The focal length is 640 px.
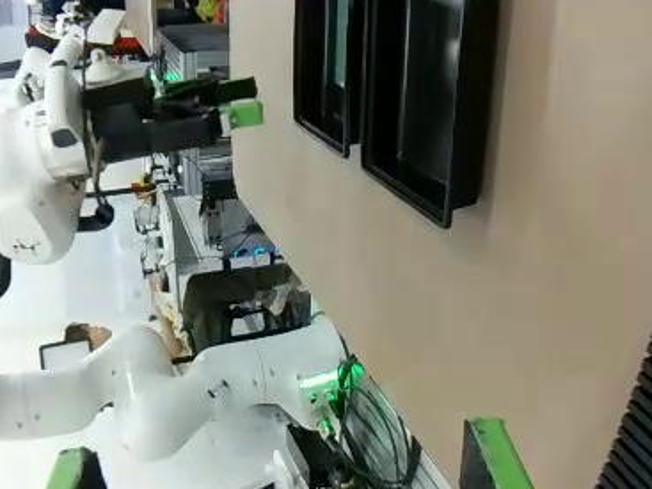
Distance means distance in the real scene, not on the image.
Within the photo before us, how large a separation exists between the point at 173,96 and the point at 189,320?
258.3cm

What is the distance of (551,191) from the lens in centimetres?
34.4

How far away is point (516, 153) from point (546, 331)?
10.6 cm

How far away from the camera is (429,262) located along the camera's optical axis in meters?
0.491

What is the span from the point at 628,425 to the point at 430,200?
208 mm

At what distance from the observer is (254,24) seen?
864 millimetres

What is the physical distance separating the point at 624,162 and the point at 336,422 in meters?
0.862

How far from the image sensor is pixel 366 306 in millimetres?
619

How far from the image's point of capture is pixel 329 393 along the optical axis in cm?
103.4

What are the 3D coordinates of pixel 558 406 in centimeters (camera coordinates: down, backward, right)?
(9.4, -35.4, 13.7)

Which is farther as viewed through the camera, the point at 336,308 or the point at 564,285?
the point at 336,308

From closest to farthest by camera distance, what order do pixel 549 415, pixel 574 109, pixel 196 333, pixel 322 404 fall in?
pixel 574 109 → pixel 549 415 → pixel 322 404 → pixel 196 333

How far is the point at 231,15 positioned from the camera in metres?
0.976

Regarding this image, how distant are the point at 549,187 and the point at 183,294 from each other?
256.1 cm

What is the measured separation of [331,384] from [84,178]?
1.884ft

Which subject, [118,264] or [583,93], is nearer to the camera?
[583,93]

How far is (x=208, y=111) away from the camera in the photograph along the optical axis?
22.62 inches

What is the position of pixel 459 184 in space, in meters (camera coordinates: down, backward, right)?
(-0.038, -0.392, 0.082)

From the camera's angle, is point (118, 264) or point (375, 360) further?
point (118, 264)

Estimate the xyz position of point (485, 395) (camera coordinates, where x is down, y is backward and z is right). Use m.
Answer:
(0.104, -0.430, 0.112)

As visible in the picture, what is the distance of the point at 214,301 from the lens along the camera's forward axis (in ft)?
10.316

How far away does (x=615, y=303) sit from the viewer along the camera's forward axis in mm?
303

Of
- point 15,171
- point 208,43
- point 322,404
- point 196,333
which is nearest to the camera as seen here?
point 15,171
